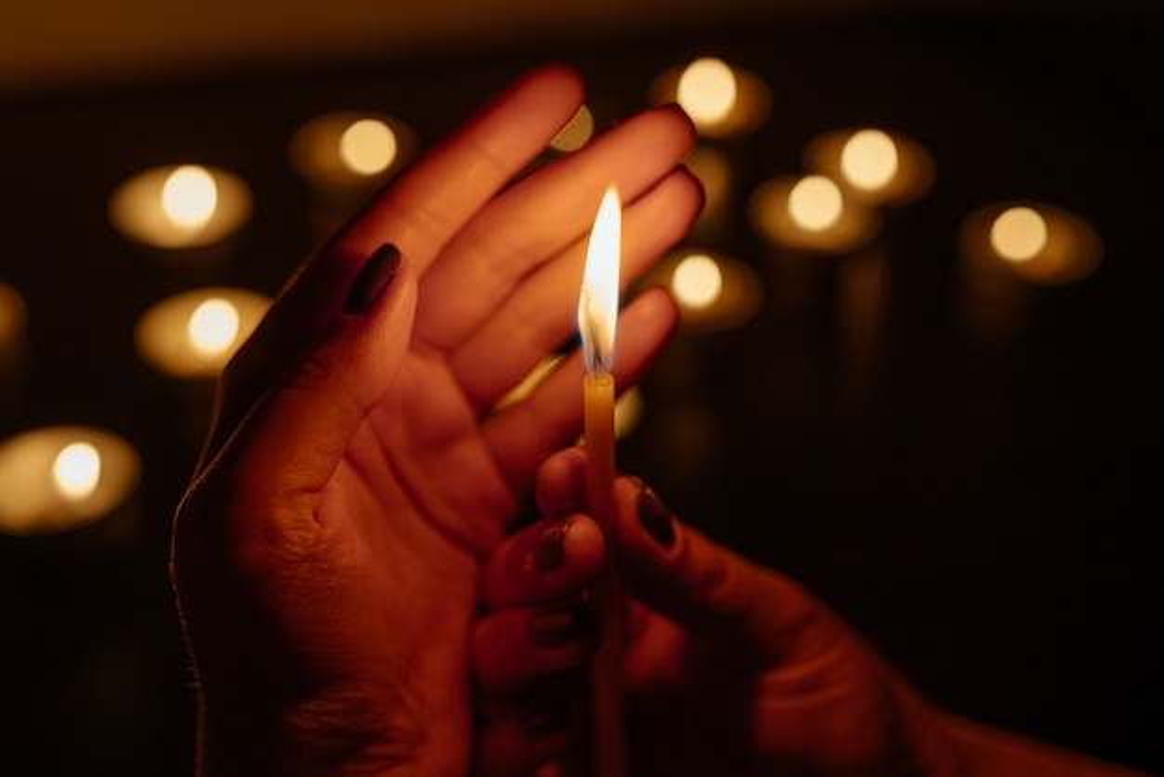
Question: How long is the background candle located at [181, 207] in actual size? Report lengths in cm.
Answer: About 3.9 centimeters.

